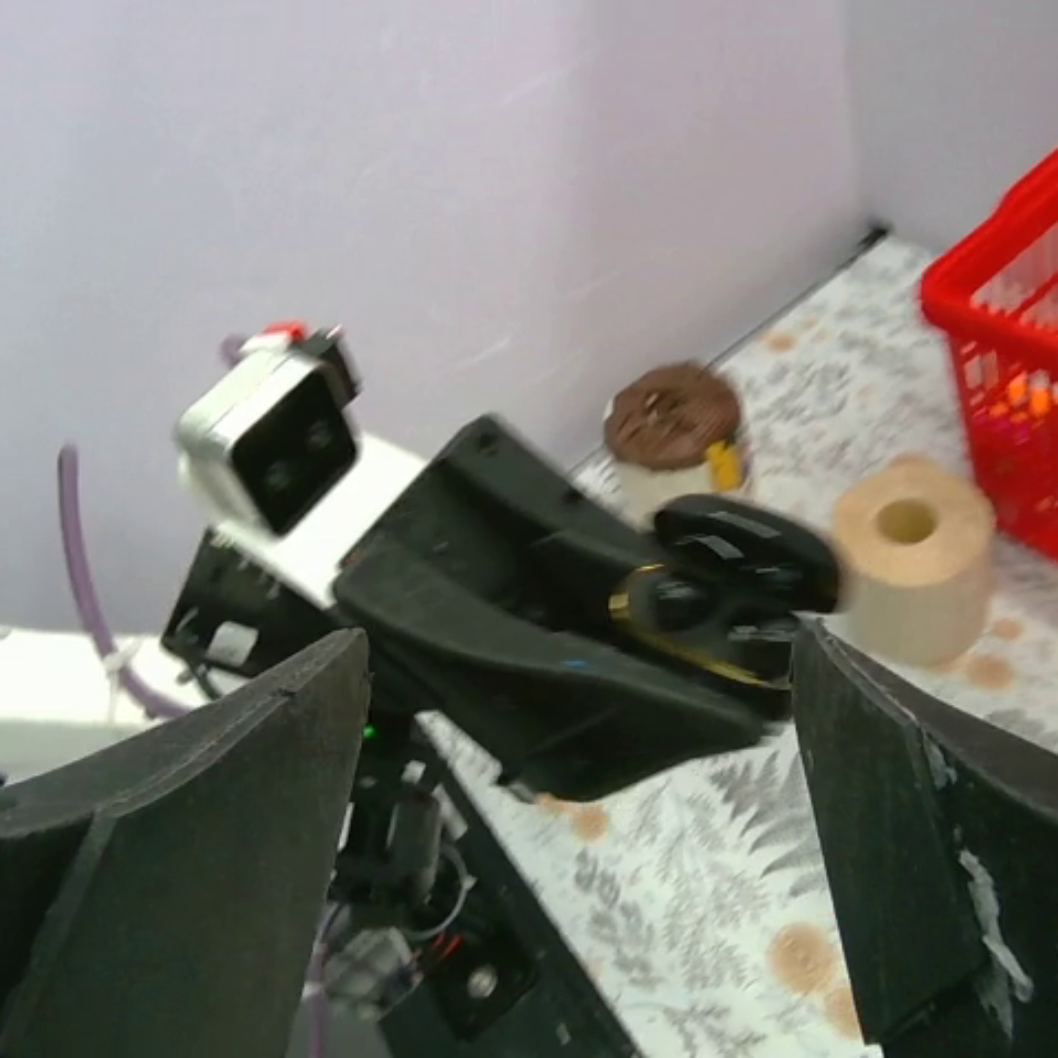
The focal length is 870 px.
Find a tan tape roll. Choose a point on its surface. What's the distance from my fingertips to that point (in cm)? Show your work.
Where the fingertips would meet: at (579, 650), depth: about 14.9 cm
Tan tape roll: at (911, 527), depth: about 60.5 cm
Forward = object depth - fingertip depth = 60.5 - 14.9 = 45.6 cm
Right of the fingertips: about 22.8 cm
Down from the fingertips: about -2.7 cm
Total distance = sqrt(forward^2 + right^2 + down^2) = sqrt(45.6^2 + 22.8^2 + (-2.7)^2) = 51.1 cm
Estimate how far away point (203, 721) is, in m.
0.100
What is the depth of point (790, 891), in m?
0.569
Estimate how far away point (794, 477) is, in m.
0.786
